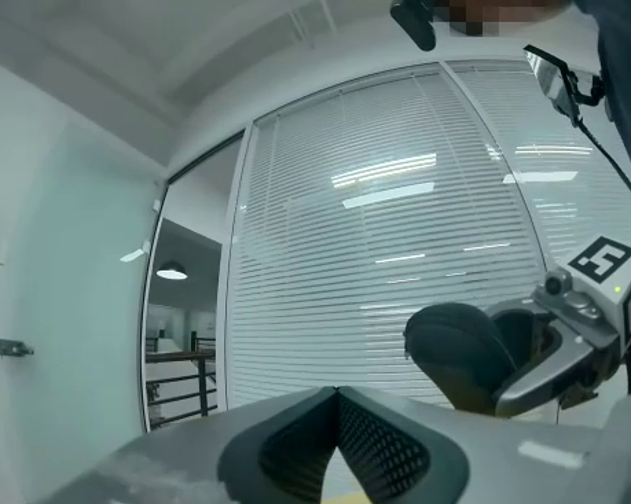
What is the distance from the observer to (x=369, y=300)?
611 mm

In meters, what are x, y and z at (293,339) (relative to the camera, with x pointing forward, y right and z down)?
(0.661, -0.077, 0.297)

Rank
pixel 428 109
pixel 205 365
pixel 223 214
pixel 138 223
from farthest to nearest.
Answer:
1. pixel 223 214
2. pixel 205 365
3. pixel 138 223
4. pixel 428 109

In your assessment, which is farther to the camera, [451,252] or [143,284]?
[143,284]

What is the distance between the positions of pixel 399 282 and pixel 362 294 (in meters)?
0.12

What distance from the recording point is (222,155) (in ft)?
4.50

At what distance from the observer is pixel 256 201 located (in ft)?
3.10

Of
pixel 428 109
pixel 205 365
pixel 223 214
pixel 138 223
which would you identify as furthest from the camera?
pixel 223 214

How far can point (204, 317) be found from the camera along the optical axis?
274.9 cm

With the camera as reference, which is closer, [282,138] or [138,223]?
[282,138]

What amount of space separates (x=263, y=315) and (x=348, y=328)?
0.33m

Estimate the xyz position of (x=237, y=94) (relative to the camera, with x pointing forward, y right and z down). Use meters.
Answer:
(1.471, -0.643, -1.307)

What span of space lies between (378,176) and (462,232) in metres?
0.36

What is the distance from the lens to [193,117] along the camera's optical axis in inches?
68.74

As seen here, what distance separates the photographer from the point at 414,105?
785 mm

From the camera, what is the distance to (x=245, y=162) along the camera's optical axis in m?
1.07

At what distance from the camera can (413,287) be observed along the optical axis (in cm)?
56.9

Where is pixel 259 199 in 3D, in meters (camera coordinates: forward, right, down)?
(0.942, -0.259, -0.243)

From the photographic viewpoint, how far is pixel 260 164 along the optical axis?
3.394ft

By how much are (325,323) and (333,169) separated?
1.983 feet

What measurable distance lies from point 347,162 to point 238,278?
649 millimetres

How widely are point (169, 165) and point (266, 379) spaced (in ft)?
6.05

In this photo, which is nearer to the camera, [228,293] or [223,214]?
[228,293]
